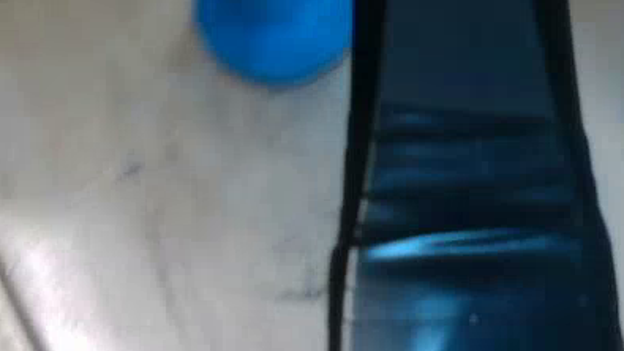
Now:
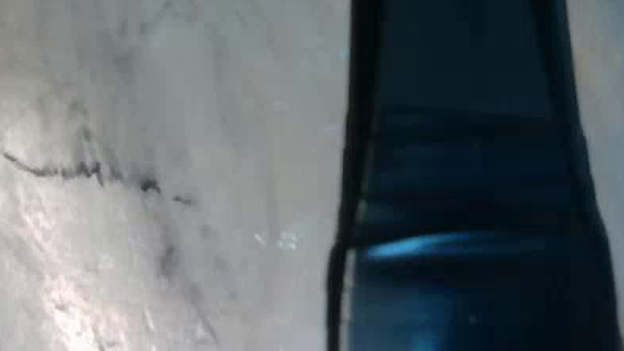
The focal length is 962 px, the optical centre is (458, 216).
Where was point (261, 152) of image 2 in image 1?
hidden
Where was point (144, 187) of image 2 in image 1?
hidden
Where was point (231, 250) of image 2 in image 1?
out of view
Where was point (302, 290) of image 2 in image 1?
out of view
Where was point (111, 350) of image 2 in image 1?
out of view
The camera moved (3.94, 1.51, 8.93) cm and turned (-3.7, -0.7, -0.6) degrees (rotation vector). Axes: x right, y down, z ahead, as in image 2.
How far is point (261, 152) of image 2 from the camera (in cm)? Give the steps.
Match in image 1: hidden, so can't triangulate
Estimated depth ≈ 19.3 cm
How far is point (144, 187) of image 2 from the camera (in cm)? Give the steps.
Match in image 1: hidden, so can't triangulate
Estimated depth ≈ 19.2 cm
